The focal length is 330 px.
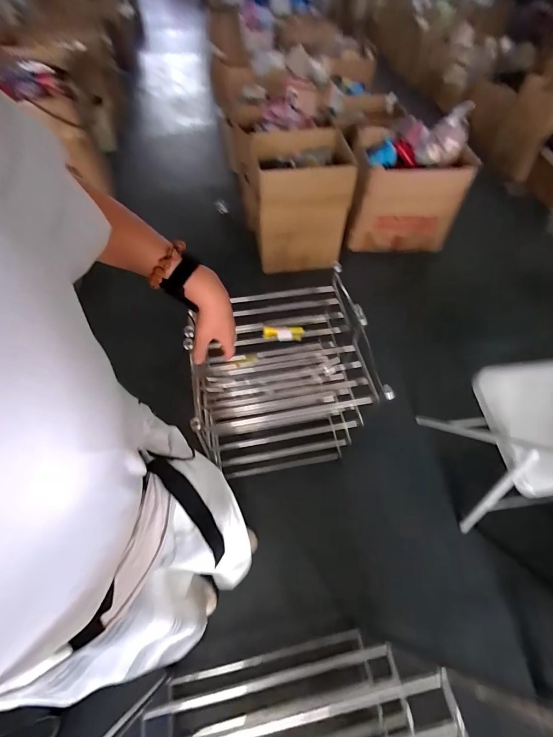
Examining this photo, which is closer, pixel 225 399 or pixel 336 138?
pixel 225 399

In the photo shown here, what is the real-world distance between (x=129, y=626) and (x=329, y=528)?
3.350ft

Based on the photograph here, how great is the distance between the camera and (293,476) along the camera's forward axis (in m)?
1.429

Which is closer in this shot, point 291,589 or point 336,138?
point 291,589

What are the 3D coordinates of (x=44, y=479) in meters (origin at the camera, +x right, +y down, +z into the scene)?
(-0.126, 0.060, 0.179)

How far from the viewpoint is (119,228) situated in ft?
1.322

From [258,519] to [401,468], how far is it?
0.627m

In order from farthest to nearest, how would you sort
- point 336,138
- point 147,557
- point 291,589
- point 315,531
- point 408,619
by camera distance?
point 336,138 → point 315,531 → point 291,589 → point 408,619 → point 147,557

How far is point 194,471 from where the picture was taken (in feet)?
1.739

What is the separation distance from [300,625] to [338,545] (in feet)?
0.981

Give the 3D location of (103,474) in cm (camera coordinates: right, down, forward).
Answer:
(-11.5, 7.1, 21.9)

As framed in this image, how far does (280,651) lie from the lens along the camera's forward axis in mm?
1020

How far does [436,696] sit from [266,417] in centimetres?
77.4

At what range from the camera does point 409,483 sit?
4.395 feet

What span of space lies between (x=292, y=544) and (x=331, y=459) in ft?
1.215

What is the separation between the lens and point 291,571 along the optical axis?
1251 mm

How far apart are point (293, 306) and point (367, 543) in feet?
3.138

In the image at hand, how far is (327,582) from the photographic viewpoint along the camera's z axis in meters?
1.217

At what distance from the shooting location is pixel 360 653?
0.805m

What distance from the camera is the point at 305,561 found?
1.273m

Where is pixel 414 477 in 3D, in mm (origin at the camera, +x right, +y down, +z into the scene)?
(563, 446, 1341)

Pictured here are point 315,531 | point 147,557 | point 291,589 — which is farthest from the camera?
point 315,531

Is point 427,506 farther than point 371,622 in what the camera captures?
Yes
